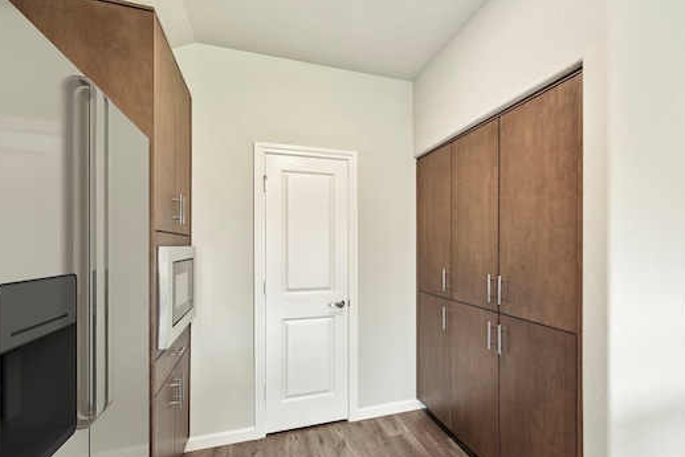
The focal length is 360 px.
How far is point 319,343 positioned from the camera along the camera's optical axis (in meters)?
2.71

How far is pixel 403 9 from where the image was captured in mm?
2152

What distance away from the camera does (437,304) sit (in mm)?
2608

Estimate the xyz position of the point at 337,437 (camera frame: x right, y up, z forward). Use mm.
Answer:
(-29, -1484, 2494)

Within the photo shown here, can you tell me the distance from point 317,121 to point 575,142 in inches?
72.0

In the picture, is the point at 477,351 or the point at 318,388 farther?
the point at 318,388

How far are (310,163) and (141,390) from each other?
5.91 feet

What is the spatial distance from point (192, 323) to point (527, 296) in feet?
6.88

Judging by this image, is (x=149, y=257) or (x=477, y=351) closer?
(x=149, y=257)

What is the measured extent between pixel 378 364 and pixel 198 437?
4.41 ft

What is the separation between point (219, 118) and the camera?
261cm

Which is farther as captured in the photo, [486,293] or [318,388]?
[318,388]

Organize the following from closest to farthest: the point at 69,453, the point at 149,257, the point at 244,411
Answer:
the point at 69,453
the point at 149,257
the point at 244,411

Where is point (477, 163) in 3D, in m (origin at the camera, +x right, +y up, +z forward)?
(0.82, 0.39, 2.14)

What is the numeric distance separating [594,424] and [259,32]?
2773 mm

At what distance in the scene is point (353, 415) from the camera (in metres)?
2.71

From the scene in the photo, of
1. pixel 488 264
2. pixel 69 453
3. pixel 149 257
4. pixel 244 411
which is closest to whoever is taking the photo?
pixel 69 453

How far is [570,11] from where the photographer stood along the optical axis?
4.74 feet

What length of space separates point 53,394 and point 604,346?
1.63 metres

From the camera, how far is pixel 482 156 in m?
2.09

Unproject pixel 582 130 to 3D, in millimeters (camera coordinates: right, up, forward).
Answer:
(967, 393, 1396)

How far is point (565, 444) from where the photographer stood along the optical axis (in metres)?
1.44

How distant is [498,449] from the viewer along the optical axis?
73.6 inches
